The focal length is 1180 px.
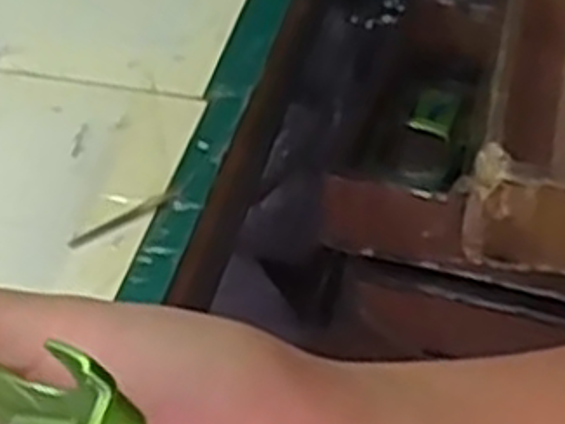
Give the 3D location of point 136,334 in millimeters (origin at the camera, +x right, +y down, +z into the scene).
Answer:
(-27, 22, 215)

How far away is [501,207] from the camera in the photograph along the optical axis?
1.571ft

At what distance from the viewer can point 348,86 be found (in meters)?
1.087

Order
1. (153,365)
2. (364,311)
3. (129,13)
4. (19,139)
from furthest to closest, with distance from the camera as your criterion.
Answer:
1. (364,311)
2. (129,13)
3. (19,139)
4. (153,365)

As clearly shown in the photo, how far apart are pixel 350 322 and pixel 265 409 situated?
1.291ft

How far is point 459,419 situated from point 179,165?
0.716 feet

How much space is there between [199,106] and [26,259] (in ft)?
0.305

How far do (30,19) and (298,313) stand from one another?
0.486 meters

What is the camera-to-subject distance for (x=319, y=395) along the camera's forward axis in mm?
214

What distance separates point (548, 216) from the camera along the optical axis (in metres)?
0.478

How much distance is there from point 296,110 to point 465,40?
401 mm

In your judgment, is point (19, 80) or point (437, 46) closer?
point (19, 80)

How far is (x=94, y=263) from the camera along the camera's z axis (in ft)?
1.302

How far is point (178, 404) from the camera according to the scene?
0.208m

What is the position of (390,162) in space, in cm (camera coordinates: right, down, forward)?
(5.4, -2.5, 60.0)

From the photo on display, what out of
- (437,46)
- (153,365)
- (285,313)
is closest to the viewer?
(153,365)

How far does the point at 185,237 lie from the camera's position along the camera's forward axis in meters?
0.404

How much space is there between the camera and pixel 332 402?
214mm

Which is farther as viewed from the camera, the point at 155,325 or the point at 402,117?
the point at 402,117

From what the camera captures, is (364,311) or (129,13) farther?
(364,311)

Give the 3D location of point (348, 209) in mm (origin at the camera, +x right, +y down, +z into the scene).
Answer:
(32, -1, 570)

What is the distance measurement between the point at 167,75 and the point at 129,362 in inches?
10.38

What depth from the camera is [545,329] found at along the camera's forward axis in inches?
22.14
